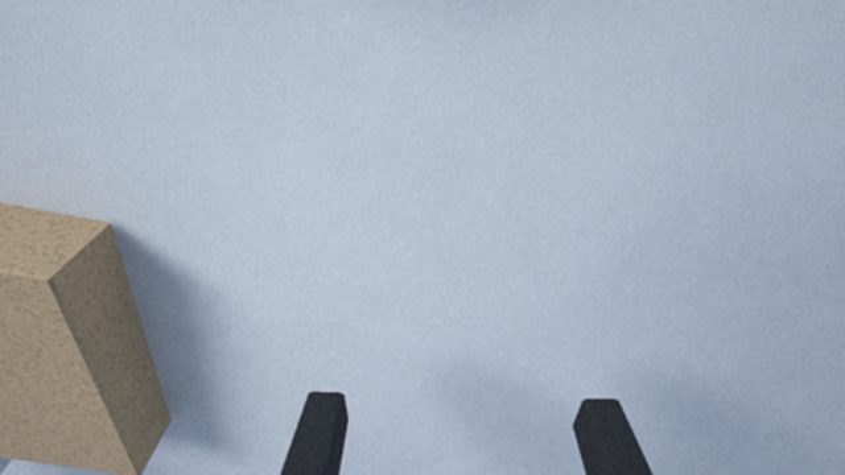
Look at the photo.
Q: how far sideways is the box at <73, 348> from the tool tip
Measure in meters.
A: Left: 0.119 metres.
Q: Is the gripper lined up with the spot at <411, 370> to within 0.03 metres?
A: No.
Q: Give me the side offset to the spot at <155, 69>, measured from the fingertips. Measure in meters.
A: Left: 0.078 metres.
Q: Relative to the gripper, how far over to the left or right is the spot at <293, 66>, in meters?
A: Left: 0.043 metres.
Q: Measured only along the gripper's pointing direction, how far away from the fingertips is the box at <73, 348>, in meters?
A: 0.018 metres.
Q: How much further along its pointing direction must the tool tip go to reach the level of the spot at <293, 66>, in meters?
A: 0.042 metres.
